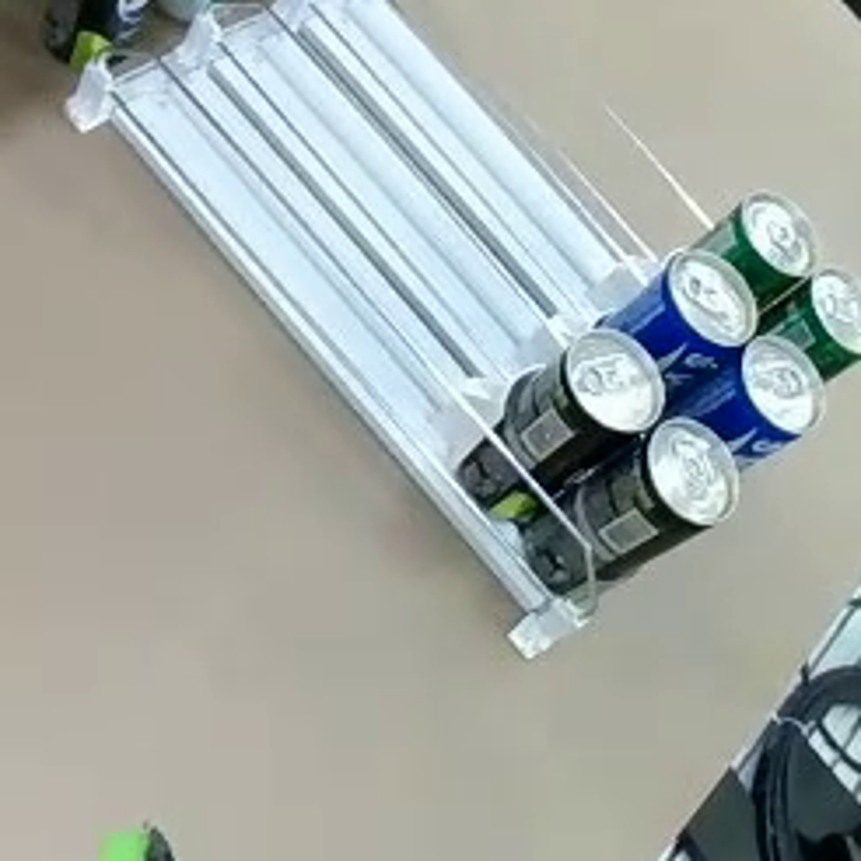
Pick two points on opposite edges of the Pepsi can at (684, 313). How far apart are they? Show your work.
Actual span: about 5.3 cm
Opposite edges: (654, 281), (729, 360)
Apparent span = sqrt((729 - 654)^2 + (360 - 281)^2) = 109 px
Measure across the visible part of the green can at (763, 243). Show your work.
Actual span: about 5.0 cm
Opposite edges: (733, 213), (802, 282)
Apparent span = sqrt((802 - 733)^2 + (282 - 213)^2) = 98 px
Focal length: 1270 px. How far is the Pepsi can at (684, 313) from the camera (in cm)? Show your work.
Depth = focal length * actual span / apparent span = 1270 * 5.3 / 109 = 61.8 cm
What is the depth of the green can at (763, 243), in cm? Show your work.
Depth = focal length * actual span / apparent span = 1270 * 5.0 / 98 = 64.8 cm
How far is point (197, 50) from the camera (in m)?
0.67
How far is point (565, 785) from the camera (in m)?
0.62
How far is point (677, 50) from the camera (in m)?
0.89
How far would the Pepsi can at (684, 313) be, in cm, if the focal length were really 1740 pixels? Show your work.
Depth = focal length * actual span / apparent span = 1740 * 5.3 / 109 = 84.6 cm
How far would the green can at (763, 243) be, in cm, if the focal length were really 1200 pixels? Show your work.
Depth = focal length * actual span / apparent span = 1200 * 5.0 / 98 = 61.2 cm
